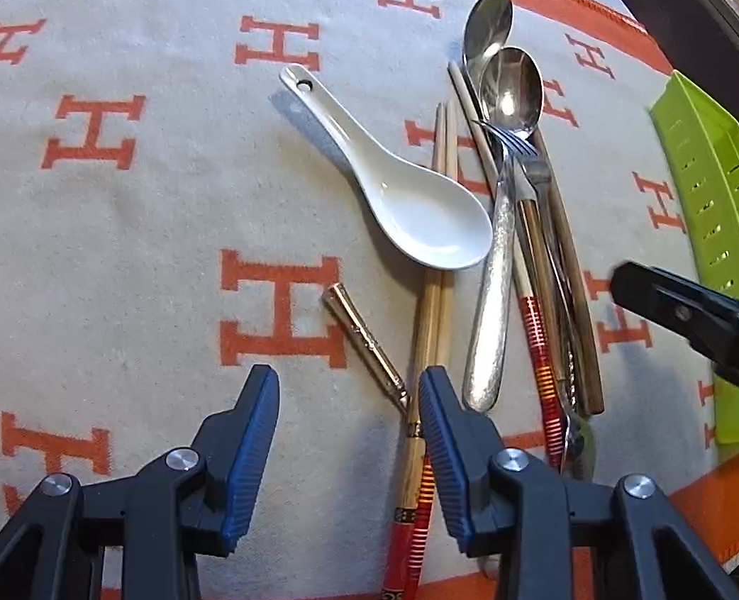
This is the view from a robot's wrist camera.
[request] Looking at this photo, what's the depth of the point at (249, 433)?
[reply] 3.8 in
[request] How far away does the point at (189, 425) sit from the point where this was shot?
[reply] 5.4 in
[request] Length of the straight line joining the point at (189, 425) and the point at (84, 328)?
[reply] 2.1 in
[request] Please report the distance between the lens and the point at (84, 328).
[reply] 5.3 in
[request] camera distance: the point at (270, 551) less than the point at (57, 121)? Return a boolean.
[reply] true
